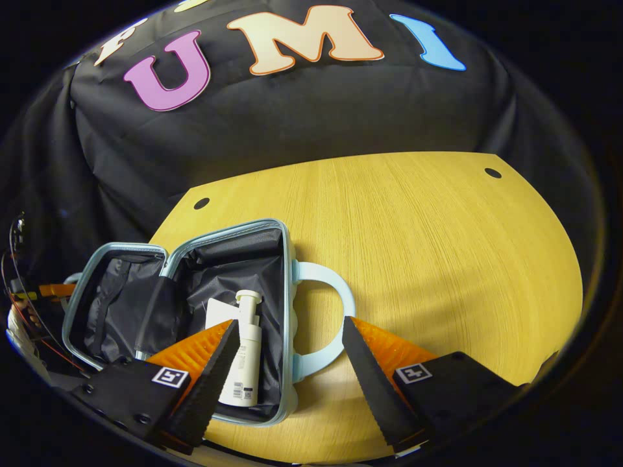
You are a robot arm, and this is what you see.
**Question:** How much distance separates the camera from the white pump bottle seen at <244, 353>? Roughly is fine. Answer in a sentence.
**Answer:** Relative to the camera, the white pump bottle seen at <244, 353> sits at a depth of 19 centimeters.

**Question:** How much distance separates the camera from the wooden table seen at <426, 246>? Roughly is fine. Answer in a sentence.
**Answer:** Relative to the camera, the wooden table seen at <426, 246> sits at a depth of 30 centimeters.

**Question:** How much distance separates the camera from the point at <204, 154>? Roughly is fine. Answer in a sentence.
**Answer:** Relative to the camera, the point at <204, 154> sits at a depth of 57 centimeters.

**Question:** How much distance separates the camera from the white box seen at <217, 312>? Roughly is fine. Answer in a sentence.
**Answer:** Relative to the camera, the white box seen at <217, 312> sits at a depth of 27 centimeters.

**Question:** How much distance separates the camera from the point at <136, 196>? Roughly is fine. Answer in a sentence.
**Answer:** Relative to the camera, the point at <136, 196> sits at a depth of 66 centimeters.

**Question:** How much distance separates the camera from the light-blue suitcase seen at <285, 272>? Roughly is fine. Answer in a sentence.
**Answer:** Relative to the camera, the light-blue suitcase seen at <285, 272> sits at a depth of 24 centimeters.

